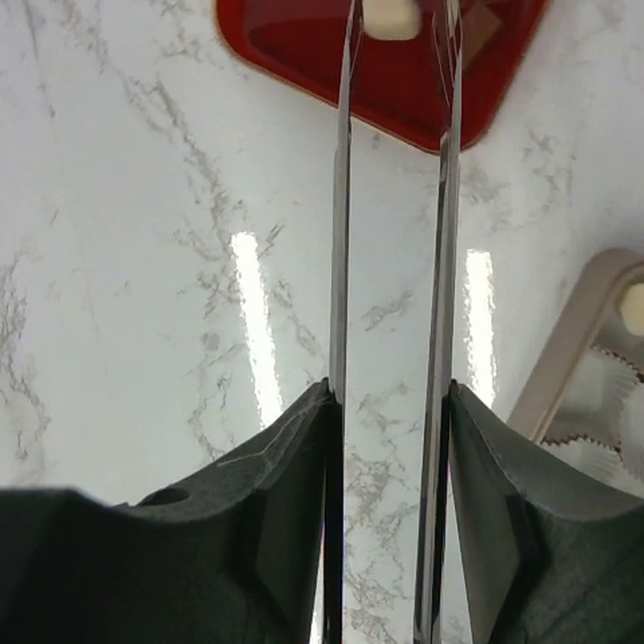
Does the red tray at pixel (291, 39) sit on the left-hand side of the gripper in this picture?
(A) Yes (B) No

(A) Yes

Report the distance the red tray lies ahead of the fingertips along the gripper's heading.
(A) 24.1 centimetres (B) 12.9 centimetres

(A) 24.1 centimetres

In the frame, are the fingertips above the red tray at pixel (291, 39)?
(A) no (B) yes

(A) no

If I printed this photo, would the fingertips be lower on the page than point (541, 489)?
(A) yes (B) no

(B) no

